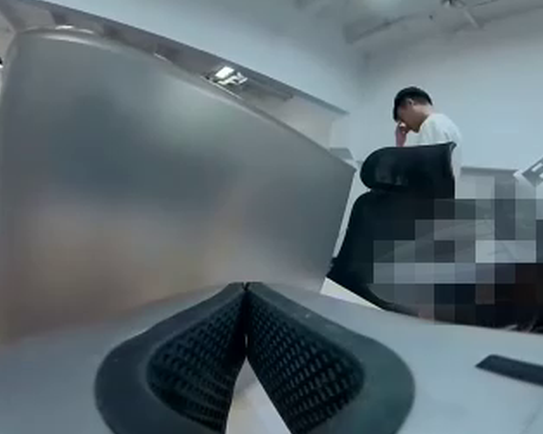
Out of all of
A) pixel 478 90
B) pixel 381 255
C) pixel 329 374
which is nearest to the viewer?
pixel 329 374

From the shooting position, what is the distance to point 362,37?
315.4cm

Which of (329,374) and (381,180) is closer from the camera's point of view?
(329,374)

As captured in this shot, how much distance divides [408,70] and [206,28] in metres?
2.836

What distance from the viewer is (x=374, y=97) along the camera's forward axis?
3616 mm

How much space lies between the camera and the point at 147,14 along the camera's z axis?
2.153 metres

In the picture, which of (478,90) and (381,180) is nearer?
(381,180)

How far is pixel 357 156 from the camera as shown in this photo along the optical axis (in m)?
3.798

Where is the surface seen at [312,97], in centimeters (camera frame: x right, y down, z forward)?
(62.9, -172.7, 355.5)

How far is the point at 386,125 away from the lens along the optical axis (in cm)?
341.3

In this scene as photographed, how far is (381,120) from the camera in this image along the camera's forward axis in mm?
3491

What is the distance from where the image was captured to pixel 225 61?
2.810 metres

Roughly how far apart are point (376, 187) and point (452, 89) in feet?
9.475

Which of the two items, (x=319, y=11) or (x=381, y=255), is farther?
(x=319, y=11)

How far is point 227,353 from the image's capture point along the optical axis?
0.326 ft

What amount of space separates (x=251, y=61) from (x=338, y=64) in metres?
1.454

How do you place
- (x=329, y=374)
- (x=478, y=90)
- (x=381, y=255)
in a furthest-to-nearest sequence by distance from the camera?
1. (x=478, y=90)
2. (x=381, y=255)
3. (x=329, y=374)

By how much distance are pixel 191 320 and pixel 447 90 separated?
3.751 meters

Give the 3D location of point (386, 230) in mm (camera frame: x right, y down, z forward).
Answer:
(376, 54, 847)

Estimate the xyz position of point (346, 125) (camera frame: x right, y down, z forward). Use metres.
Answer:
(1.250, -1.449, 4.014)

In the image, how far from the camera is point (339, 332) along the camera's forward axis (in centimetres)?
7.6

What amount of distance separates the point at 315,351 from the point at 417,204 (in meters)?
0.839

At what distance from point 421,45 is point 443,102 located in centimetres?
98.6
